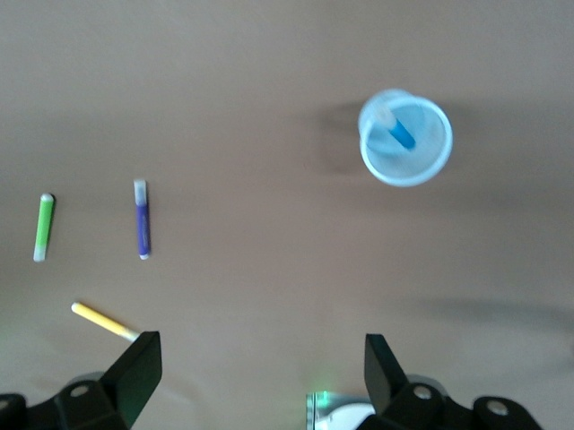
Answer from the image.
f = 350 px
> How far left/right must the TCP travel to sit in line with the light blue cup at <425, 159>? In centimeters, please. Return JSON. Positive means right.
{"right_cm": 16.6}
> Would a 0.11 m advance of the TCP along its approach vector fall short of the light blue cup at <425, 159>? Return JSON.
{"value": true}
